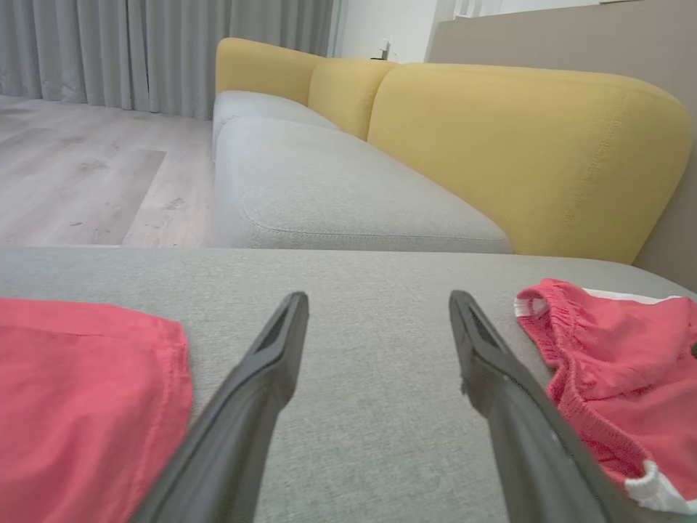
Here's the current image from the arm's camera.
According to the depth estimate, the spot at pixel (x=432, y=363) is 24.7 centimetres from the camera.
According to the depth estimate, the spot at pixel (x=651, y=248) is 75.3 centimetres from the camera.
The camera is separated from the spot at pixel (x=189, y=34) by 290.8 centimetres.
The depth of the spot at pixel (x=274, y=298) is 28.9 centimetres.
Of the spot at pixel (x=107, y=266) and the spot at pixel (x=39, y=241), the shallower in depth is the spot at pixel (x=107, y=266).
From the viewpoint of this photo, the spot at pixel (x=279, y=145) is 91.9 centimetres away.
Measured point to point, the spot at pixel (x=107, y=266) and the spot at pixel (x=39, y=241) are 96.1 centimetres apart.
